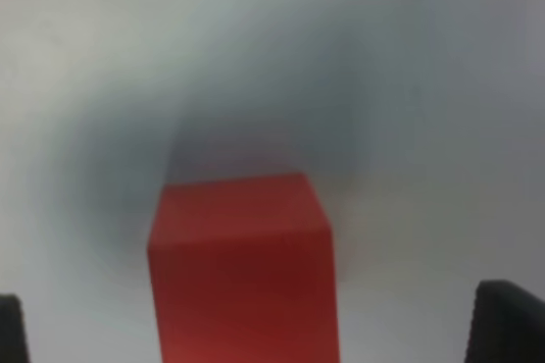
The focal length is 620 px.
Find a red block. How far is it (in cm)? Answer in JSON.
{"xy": [242, 257], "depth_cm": 12.9}
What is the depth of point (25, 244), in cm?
17.2
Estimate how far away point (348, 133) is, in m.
0.165
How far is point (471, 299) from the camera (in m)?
0.177
